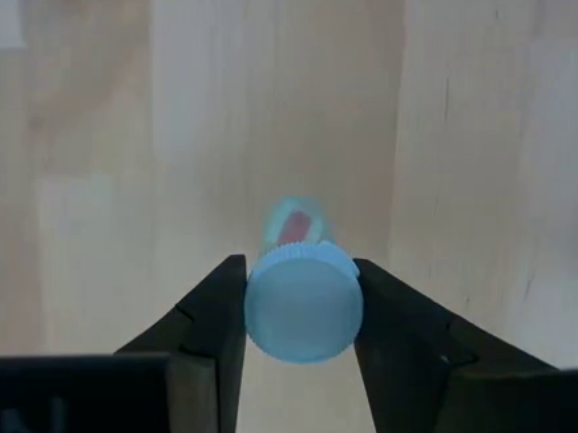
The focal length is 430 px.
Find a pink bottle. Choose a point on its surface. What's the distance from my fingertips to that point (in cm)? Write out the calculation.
Where the fingertips would meet: at (305, 280), depth ≈ 11.0 cm
Pink bottle: at (300, 295), depth ≈ 8.9 cm
Forward = object depth − fingertip depth = 8.9 − 11.0 = -2.1 cm
Right of the fingertips ≈ -0.3 cm
Down from the fingertips ≈ 0.0 cm
Distance = √(forward² + right² + down²) = √((-2.1)² + (-0.3)² + 0.0²) = 2.1 cm
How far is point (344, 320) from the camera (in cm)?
9.0
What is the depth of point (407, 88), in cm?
16.0
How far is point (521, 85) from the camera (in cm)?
15.9
